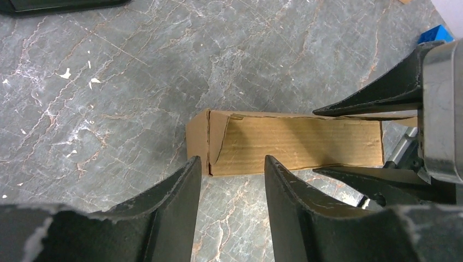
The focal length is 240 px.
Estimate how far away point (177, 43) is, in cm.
27.0
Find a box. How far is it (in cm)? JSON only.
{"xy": [232, 137], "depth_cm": 17.5}
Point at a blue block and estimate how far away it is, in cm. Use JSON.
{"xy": [436, 34], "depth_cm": 40.8}
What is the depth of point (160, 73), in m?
0.259
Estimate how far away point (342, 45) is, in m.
0.364
